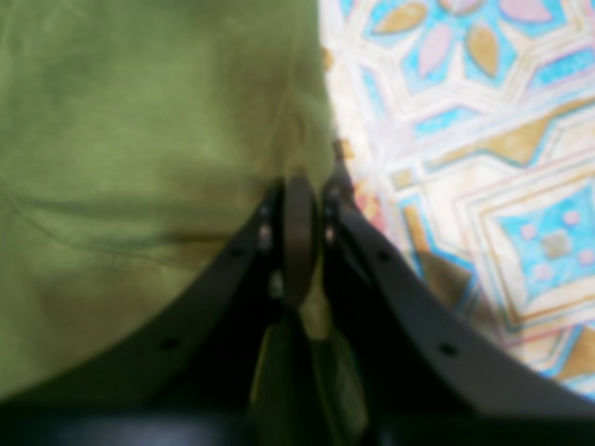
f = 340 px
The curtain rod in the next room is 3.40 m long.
Question: What distance separates the point seen at x=530, y=235 from the camera? A rough figure will do. Answer in a sentence.
Answer: The point seen at x=530, y=235 has a depth from the camera of 11 centimetres.

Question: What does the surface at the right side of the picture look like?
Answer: White with a colourful geometric and petal pattern

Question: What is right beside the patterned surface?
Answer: A green piece of fabric lies next to the patterned surface, on its left.

Question: Work out how far the cloth seen at x=66, y=155 is from the camera's viewpoint. A rough figure will do. Answer in a sentence.
Answer: The cloth seen at x=66, y=155 is at a depth of 13 centimetres.

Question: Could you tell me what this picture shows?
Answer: It is a blurry close-up of green fabric beside a colourful patterned surface, with dark gripper fingers reaching in from the bottom.

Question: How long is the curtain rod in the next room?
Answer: 3.40 m

